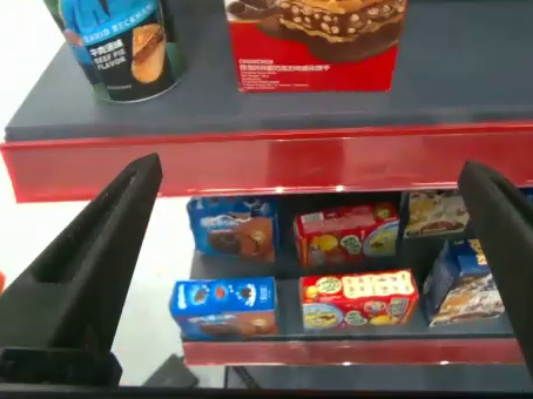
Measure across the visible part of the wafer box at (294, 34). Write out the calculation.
Physical span ≈ 9.5 cm
Endpoints: (230, 34), (400, 34)
Apparent span = 400 - 230 = 170 px
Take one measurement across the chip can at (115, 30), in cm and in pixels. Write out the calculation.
Physical span ≈ 5.9 cm
Endpoints: (68, 43), (166, 18)
Apparent span = sqrt((166 - 68)^2 + (43 - 18)^2) = 101 px
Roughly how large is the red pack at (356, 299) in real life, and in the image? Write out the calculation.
Physical span ≈ 14.2 cm
Endpoints: (302, 303), (417, 295)
Apparent span = sqrt((417 - 302)^2 + (303 - 295)^2) = 115 px
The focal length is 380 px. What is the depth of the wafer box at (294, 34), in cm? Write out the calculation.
Distance = focal length * physical span / apparent span = 380 * 9.5 / 170 = 21.2 cm
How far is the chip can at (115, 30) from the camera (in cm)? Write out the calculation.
Distance = focal length * physical span / apparent span = 380 * 5.9 / 101 = 22.2 cm
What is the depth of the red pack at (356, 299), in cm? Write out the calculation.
Distance = focal length * physical span / apparent span = 380 * 14.2 / 115 = 46.9 cm
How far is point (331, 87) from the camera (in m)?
0.240
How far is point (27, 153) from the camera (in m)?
0.239
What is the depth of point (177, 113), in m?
0.240
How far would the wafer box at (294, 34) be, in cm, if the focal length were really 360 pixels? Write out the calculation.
Distance = focal length * physical span / apparent span = 360 * 9.5 / 170 = 20.1 cm
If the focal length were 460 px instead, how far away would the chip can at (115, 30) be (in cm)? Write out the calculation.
Distance = focal length * physical span / apparent span = 460 * 5.9 / 101 = 26.9 cm
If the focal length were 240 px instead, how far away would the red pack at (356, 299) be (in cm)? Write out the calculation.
Distance = focal length * physical span / apparent span = 240 * 14.2 / 115 = 29.6 cm
